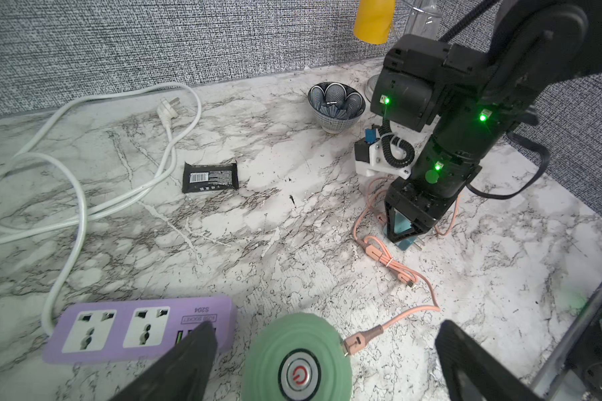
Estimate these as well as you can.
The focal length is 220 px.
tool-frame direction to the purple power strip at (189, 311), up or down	down
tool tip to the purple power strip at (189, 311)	20 cm
